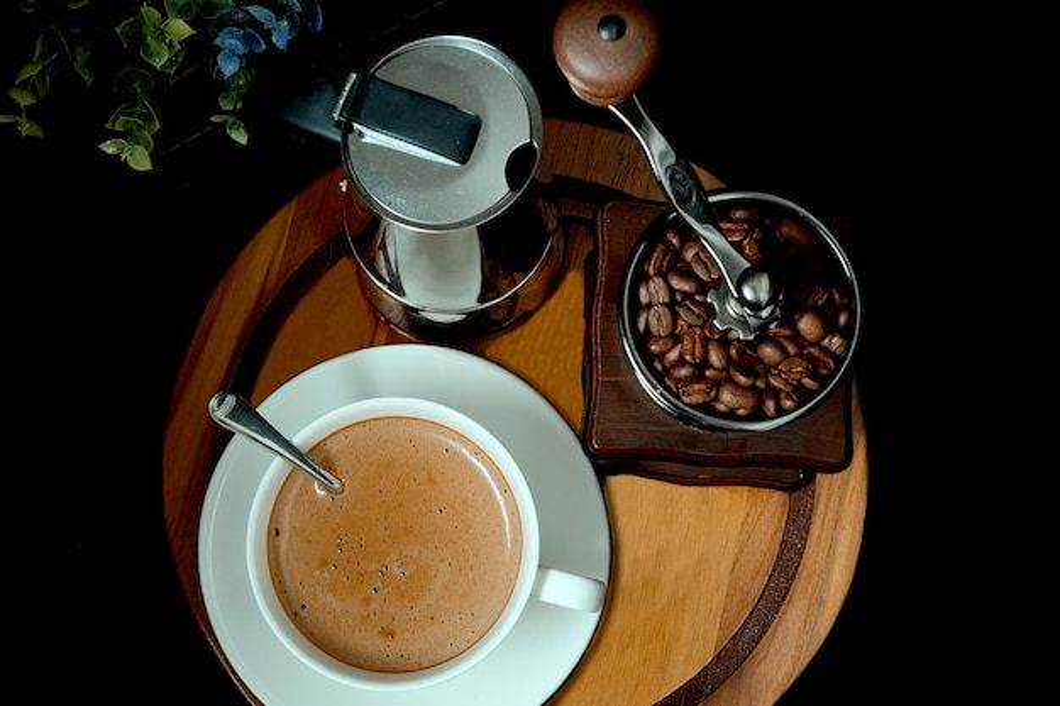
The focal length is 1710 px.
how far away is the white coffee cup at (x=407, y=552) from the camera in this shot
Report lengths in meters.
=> The white coffee cup at (x=407, y=552) sits about 0.633 m away.
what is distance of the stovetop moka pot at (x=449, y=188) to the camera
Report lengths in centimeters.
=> 58.7 cm from the camera.
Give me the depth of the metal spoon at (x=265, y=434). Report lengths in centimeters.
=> Roughly 61.0 cm.
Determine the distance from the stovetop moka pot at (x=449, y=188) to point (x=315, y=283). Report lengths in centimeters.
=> Around 11.6 cm, point to point.
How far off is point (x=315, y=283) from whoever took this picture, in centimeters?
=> 68.3 cm, roughly.
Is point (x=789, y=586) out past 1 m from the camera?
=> no
